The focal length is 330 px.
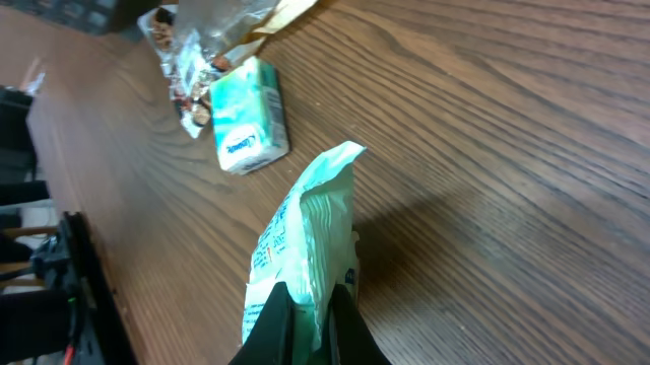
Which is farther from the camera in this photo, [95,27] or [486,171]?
[95,27]

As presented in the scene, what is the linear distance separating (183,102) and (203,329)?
0.194m

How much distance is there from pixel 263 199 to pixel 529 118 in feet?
0.576

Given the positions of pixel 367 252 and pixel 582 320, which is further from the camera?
pixel 367 252

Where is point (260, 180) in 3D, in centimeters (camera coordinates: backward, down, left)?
(-25.3, 0.0, 4.7)

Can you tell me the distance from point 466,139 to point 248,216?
0.164 metres

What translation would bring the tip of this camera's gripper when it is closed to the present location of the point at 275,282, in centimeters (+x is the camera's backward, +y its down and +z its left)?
(-0.1, -0.5, 1.3)

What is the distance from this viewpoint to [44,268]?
0.362 metres

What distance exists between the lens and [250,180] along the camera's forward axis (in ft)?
0.850

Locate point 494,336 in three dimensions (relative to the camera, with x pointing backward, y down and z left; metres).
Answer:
(-0.149, 0.071, -0.078)

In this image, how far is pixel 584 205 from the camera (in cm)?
13.7

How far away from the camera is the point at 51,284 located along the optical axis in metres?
0.347

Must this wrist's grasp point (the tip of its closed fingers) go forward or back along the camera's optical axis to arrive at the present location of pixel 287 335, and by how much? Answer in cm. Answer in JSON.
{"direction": "back", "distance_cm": 2.5}

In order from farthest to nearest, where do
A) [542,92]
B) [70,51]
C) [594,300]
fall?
[70,51] → [542,92] → [594,300]

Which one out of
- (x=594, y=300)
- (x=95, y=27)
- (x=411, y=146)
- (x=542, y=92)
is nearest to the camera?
(x=594, y=300)

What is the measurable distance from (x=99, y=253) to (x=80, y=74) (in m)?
0.331

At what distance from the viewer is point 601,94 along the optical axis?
5.48 inches

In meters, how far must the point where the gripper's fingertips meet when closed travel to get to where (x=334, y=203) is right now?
0.029

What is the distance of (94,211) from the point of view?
42.5 cm

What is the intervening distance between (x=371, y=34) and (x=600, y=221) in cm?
16.0

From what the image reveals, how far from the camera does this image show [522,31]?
161 mm

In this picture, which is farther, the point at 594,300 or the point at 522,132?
the point at 522,132

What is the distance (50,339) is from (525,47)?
45.3 centimetres

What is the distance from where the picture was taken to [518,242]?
0.149m

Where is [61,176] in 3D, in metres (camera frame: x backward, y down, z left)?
(-0.520, -0.006, 0.416)

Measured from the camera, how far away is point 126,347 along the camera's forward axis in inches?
12.63

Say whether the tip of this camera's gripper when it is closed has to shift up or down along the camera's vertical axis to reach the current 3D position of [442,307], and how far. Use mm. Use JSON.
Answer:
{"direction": "down", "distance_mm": 29}
